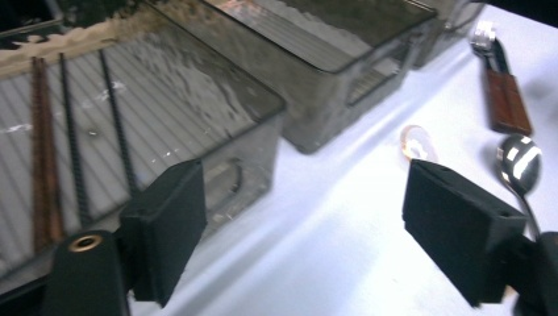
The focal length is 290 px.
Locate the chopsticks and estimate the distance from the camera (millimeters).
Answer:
(46, 165), 199 millimeters

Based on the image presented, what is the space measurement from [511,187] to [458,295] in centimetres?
10.9

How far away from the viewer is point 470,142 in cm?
25.5

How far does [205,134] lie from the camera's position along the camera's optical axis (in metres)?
0.228

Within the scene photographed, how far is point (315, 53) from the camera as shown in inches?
12.63

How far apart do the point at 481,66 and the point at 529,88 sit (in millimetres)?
55

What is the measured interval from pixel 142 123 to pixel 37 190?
3.24 inches

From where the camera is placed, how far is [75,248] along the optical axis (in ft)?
0.198

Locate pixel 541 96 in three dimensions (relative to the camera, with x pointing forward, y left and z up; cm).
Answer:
(30.9, -28.6, 6.7)

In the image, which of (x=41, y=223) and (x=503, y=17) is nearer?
(x=41, y=223)

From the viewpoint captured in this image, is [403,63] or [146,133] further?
[403,63]

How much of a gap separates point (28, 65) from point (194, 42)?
186mm

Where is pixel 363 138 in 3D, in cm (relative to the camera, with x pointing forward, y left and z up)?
(24.5, -7.3, 1.6)

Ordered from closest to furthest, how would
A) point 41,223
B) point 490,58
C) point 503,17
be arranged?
point 41,223
point 490,58
point 503,17

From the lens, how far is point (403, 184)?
0.717 ft

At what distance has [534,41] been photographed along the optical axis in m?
0.384

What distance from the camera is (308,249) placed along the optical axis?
18.1cm

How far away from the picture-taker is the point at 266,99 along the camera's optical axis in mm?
162
